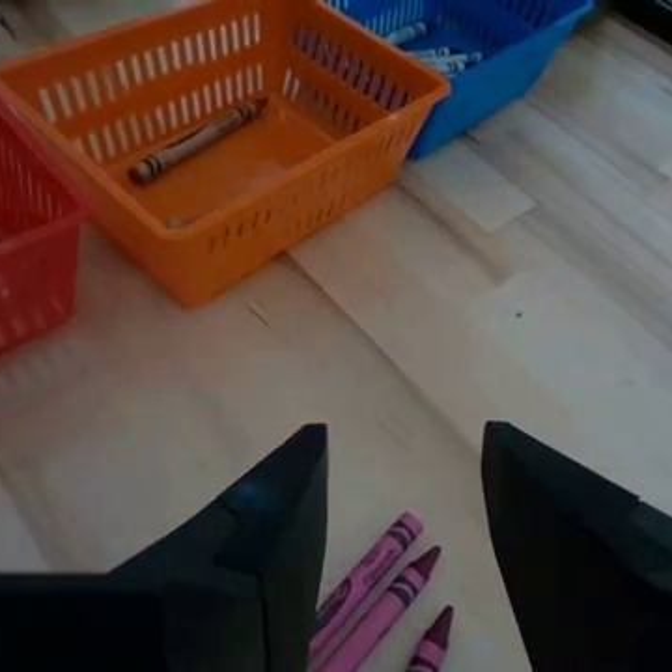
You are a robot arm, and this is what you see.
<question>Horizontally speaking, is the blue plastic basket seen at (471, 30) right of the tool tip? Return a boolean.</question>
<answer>true</answer>
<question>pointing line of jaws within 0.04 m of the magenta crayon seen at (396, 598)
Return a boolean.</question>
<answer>false</answer>
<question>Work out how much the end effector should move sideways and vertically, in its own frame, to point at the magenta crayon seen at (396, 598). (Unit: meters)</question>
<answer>To line the gripper up with the magenta crayon seen at (396, 598) in its own frame, it should move 0.003 m to the right and 0.085 m down.</answer>
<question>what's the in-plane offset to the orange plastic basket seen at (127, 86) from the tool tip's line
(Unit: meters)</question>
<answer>You point straight at the orange plastic basket seen at (127, 86) after moving 0.109 m to the left and 0.066 m up.</answer>
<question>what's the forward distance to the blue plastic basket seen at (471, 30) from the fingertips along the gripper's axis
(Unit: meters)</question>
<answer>The forward offset of the blue plastic basket seen at (471, 30) from the gripper's fingertips along the gripper's axis is 0.352 m.</answer>
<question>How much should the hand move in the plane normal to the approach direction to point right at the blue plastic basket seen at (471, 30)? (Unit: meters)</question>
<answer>Aligning the claw with the blue plastic basket seen at (471, 30) in the tool frame takes 0.068 m to the right and 0.106 m up.</answer>
